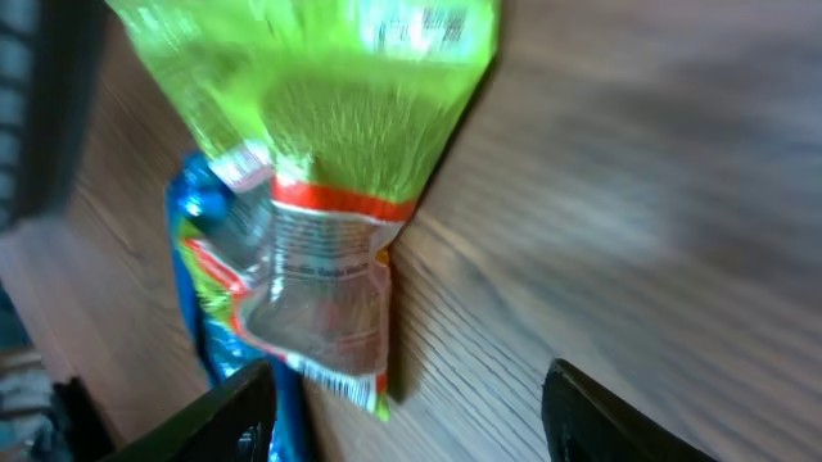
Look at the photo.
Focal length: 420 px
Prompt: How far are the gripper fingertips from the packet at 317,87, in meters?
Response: 0.100

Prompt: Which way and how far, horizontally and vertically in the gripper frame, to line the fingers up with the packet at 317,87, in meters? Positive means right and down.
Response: [-0.031, -0.056]

